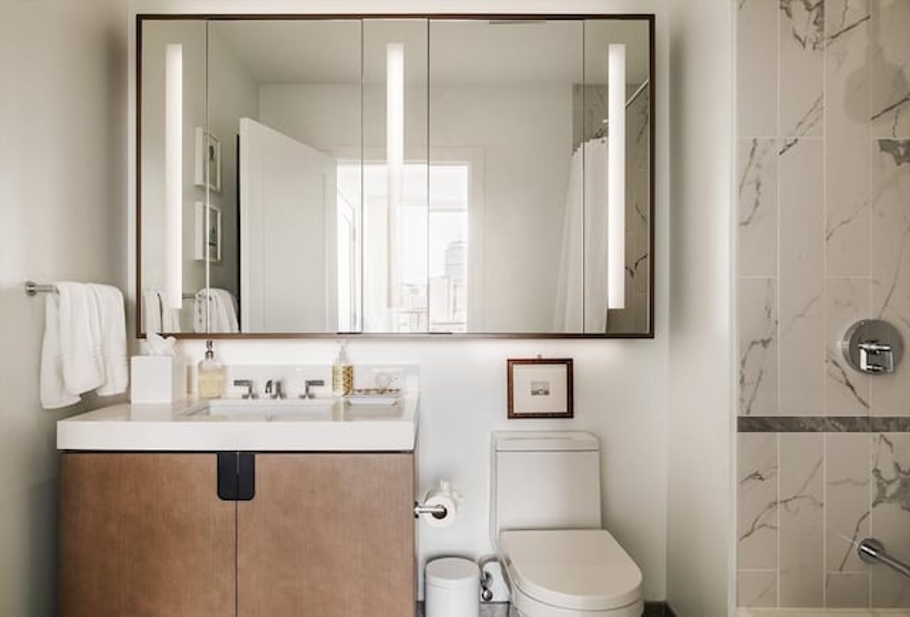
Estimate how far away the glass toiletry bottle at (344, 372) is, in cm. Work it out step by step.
Edge pixels: (342, 341), (342, 396)
Actual span ~ 18.3 cm
Apparent span = 396 - 341 = 55 px
Focal length ~ 580 px
Distance = focal length * actual span / apparent span = 580 * 18.3 / 55 = 193.0 cm
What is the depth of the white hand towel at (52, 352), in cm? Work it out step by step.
Edge pixels: (47, 294), (72, 405)
Actual span ~ 31.0 cm
Apparent span = sqrt((72 - 47)**2 + (405 - 294)**2) = 114 px
Distance = focal length * actual span / apparent span = 580 * 31.0 / 114 = 157.7 cm
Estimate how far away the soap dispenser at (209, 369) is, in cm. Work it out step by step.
Edge pixels: (211, 340), (211, 399)
Actual span ~ 19.4 cm
Apparent span = 399 - 340 = 59 px
Distance = focal length * actual span / apparent span = 580 * 19.4 / 59 = 190.7 cm
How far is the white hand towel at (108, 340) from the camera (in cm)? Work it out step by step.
Edge pixels: (106, 284), (114, 395)
Actual span ~ 33.1 cm
Apparent span = sqrt((114 - 106)**2 + (395 - 284)**2) = 111 px
Distance = focal length * actual span / apparent span = 580 * 33.1 / 111 = 173.0 cm
